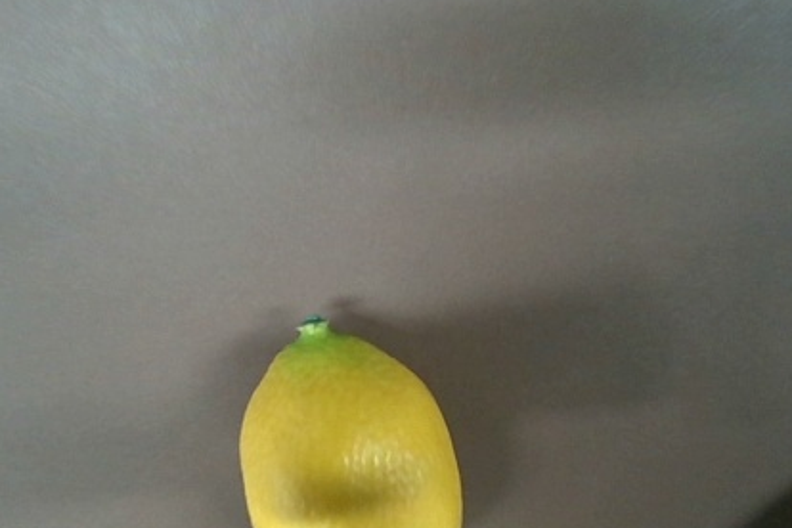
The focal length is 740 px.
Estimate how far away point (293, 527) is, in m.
0.196
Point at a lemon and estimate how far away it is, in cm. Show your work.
Location: (351, 471)
Edges: (246, 487), (452, 446)
Apparent span = √((452 - 246)² + (487 - 446)²) = 210 px
Physical span ≈ 5.8 cm
Distance from the camera = focal length × physical span / apparent span = 740 × 5.8 / 210 = 20.4 cm
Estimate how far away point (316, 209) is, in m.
0.224
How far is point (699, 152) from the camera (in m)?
0.217
